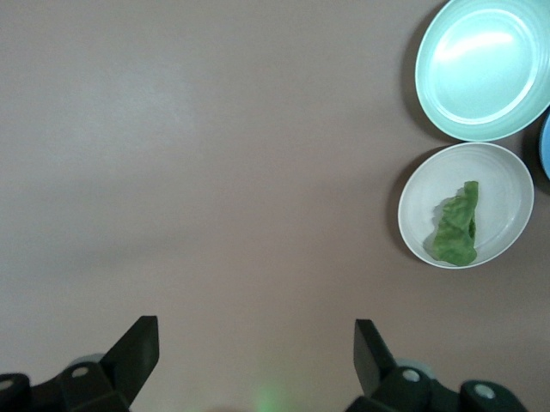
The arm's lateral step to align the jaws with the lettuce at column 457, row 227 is 274mm to the right.
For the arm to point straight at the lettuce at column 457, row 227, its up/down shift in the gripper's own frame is 8mm up.
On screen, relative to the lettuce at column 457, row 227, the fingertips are lower.
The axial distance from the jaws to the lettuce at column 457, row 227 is 325mm.
